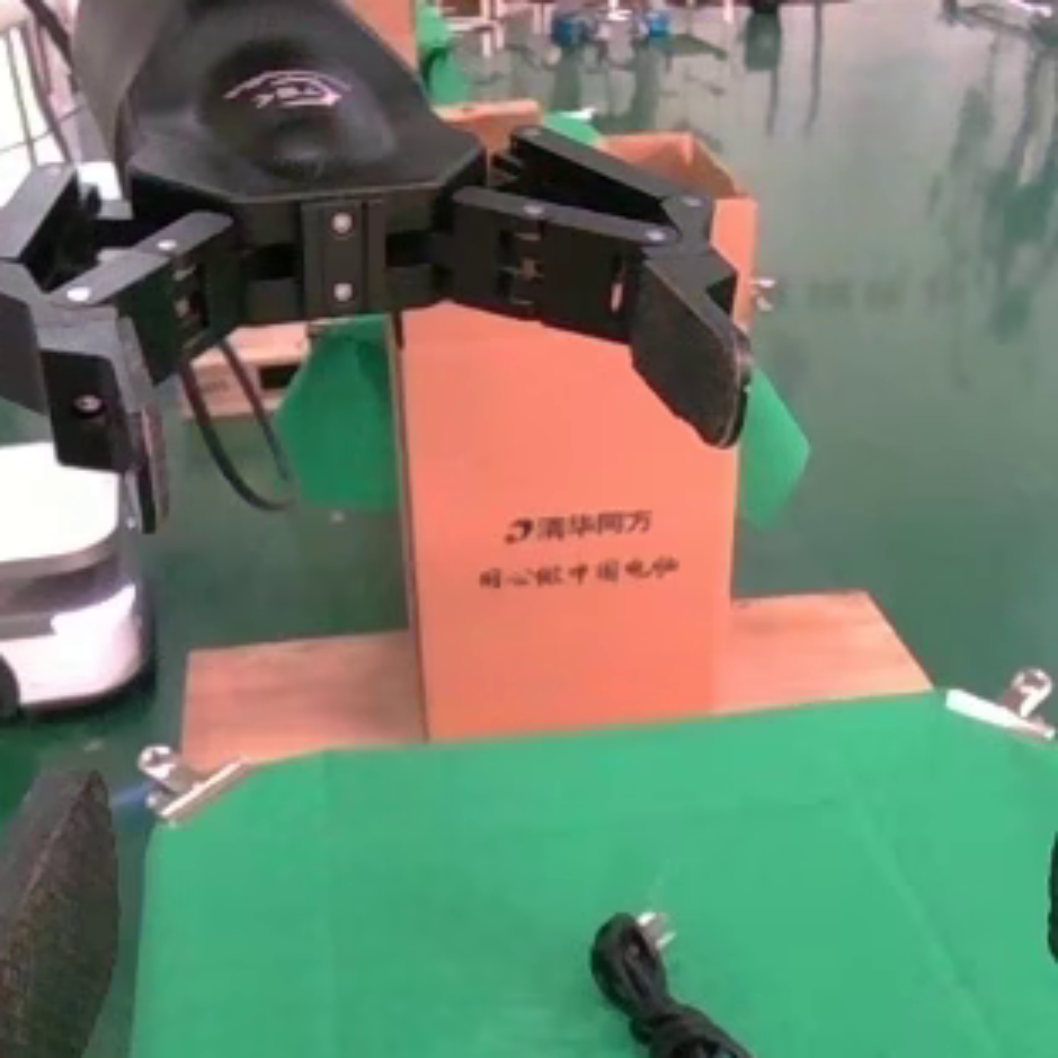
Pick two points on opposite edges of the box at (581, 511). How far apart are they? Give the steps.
Real size ≈ 41.4 cm
Endpoints: (408, 525), (735, 500)
Apparent size = √((735 − 408)² + (525 − 500)²) = 328 px
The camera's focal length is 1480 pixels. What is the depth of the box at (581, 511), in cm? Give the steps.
Depth = focal length × real size / apparent size = 1480 × 41.4 / 328 = 186.8 cm
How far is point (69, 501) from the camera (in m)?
2.315
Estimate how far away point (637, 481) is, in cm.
183.8
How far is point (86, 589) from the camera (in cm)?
234.6
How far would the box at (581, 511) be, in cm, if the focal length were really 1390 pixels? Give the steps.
Depth = focal length × real size / apparent size = 1390 × 41.4 / 328 = 175.4 cm
